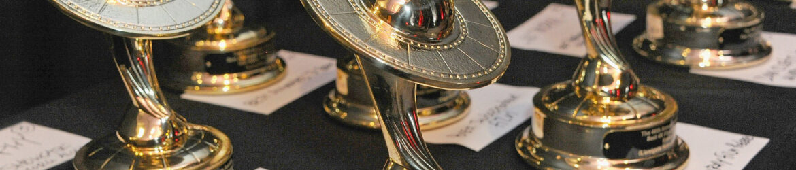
Operator: What's the real length of the trophy base near x=373, y=120, longest dimension?
Robot: Approximately 0.122 m.
Operator: If I'm looking through this camera, how far away is the white paper card near x=282, y=90?
Robot: 1.320 m or so.
Operator: How long do you think the trophy stem near x=145, y=98 is?
Robot: Best guess, 0.086 m.
Operator: The white paper card near x=282, y=90: how long?
Robot: I make the white paper card near x=282, y=90 about 0.144 m.
